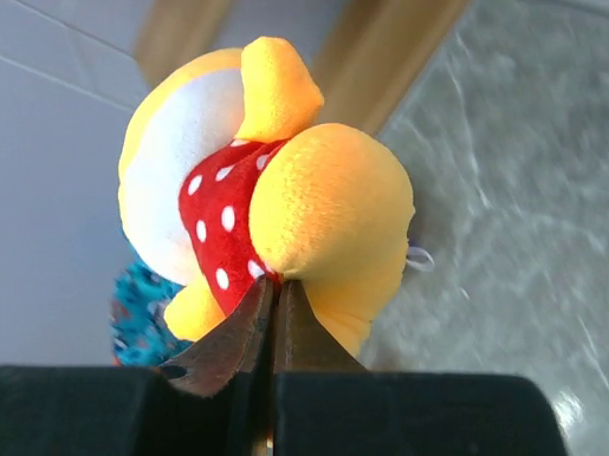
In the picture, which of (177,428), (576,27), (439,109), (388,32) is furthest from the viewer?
(388,32)

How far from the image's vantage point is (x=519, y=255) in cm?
41.6

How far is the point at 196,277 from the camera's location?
18.5 centimetres

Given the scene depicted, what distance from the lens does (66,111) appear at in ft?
1.917

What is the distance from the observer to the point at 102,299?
787 millimetres

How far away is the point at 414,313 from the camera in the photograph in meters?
0.479

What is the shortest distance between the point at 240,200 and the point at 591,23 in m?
0.423

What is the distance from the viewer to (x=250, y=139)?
16.8cm

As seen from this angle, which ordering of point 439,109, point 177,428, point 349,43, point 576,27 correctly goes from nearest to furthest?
point 177,428 < point 576,27 < point 439,109 < point 349,43

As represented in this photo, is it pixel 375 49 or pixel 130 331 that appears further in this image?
pixel 130 331

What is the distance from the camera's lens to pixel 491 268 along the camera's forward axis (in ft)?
1.416

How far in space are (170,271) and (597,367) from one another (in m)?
0.339

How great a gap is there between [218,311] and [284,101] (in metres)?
0.080

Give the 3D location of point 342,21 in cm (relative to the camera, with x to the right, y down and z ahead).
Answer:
(5.1, -28.0, 63.2)

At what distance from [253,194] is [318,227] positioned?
0.95 inches

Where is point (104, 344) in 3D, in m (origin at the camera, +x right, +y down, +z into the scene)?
(-0.370, 0.215, 0.848)

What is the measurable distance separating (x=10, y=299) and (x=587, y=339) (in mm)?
755

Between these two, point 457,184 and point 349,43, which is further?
point 349,43

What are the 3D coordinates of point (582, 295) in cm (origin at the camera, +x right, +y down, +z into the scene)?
(22.4, 5.5, 37.5)

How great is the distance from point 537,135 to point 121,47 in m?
0.478

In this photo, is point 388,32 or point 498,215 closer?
point 498,215

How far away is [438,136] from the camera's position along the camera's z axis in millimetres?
502

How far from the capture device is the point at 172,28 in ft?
1.456
